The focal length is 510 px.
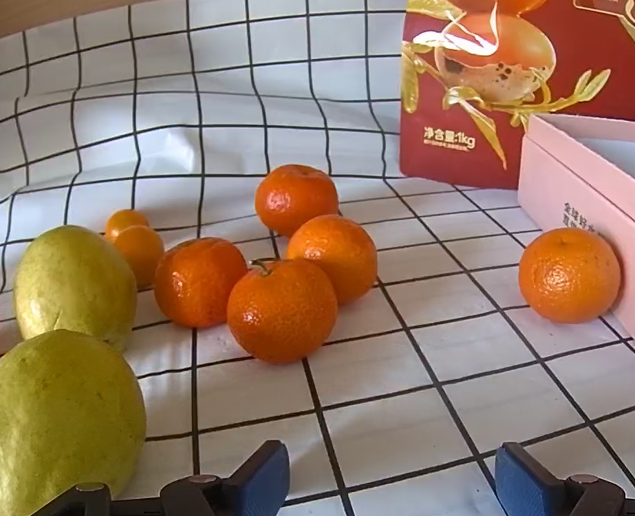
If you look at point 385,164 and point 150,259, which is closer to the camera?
point 150,259

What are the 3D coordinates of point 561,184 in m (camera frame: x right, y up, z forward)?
(0.142, 0.047, 0.279)

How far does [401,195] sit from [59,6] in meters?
0.324

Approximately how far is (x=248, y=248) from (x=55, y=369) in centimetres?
18.6

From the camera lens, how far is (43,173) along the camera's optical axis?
348mm

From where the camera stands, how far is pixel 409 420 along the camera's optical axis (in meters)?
0.179

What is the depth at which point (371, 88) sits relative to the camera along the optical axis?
0.421m

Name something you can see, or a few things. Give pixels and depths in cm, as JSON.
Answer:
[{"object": "tall red snack bag", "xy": [552, 22], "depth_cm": 31.0}]

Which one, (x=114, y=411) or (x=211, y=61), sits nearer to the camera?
(x=114, y=411)

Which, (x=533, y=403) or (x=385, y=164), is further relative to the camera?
(x=385, y=164)

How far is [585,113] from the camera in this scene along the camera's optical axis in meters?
0.331

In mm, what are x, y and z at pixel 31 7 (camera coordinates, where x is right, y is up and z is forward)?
(-243, 215, 346)

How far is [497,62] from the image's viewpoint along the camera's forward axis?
331mm

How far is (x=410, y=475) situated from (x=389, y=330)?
81 millimetres

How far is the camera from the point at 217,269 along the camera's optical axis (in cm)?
22.8

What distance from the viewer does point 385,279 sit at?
0.877 feet

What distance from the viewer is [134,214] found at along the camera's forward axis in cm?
32.3

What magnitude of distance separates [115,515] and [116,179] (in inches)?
11.41
